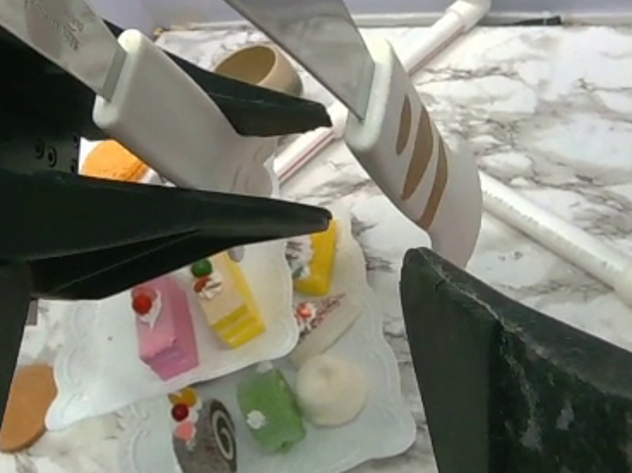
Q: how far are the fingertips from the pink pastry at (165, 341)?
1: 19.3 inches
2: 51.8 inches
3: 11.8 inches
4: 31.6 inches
3
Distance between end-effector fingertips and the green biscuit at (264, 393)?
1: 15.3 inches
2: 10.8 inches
1
